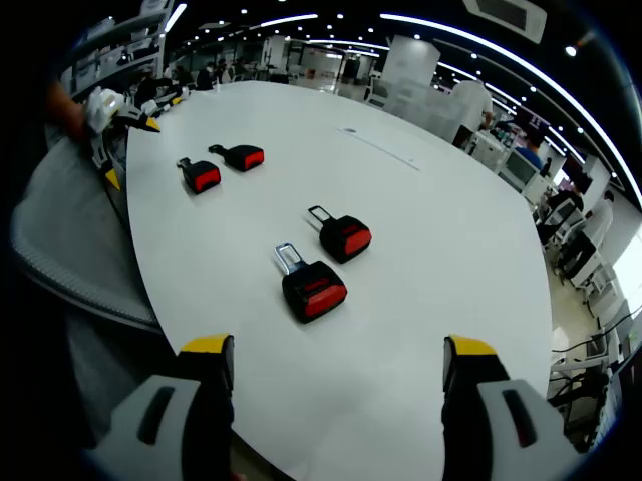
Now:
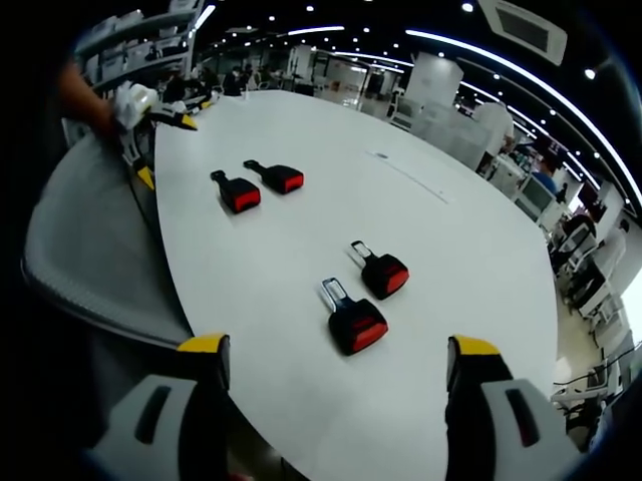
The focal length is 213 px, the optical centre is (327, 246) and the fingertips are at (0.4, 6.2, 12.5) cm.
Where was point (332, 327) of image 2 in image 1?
[285, 291]
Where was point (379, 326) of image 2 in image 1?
[335, 287]
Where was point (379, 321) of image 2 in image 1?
[335, 282]
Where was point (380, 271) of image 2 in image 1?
[338, 232]
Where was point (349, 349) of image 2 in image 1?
[303, 313]
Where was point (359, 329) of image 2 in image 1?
[311, 290]
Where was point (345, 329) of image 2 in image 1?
[297, 292]
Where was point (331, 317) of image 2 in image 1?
[283, 280]
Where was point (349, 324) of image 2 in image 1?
[301, 286]
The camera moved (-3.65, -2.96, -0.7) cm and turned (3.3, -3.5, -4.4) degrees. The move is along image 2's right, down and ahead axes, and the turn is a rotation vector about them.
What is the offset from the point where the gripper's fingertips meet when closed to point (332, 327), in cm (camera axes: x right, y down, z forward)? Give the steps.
Same point in image 1: (285, 291)
Lens distortion: small
With the camera's turn undone = (285, 291) rotated by (-3.3, 3.5, 4.4) degrees = (294, 301)
Shift in x = 294 - 332 = -38 px
Pixels from centre = 294 - 327 = -33 px
Depth = (focal length * move right - pixels from centre * move ahead) / shift = (213 * (-3.65) - (-33) * (-0.7)) / (-38) = (-777.45 - 23.1) / (-38) = -800.55 / (-38) = 21.1 cm
Right of the camera: about 0.5 cm
Down from the camera: about 8.4 cm
Offset = (right, down, depth) - fingertips = (0.5, 8.4, 21.1) - (0.4, 6.2, 12.5) = (0.1, 2.2, 8.6) cm
Is that point where the fingertips would close? no
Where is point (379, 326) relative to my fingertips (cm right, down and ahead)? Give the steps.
Same point in image 1: (335, 287)
Lens distortion: too large to triangulate
Depth: about 19.5 cm
Right of the camera: about 5.1 cm
Down from the camera: about 7.9 cm
Offset = (right, down, depth) - fingertips = (5.1, 7.9, 19.5) - (0.4, 6.2, 12.5) = (4.7, 1.7, 7.0) cm
Is that point where the fingertips would close? no
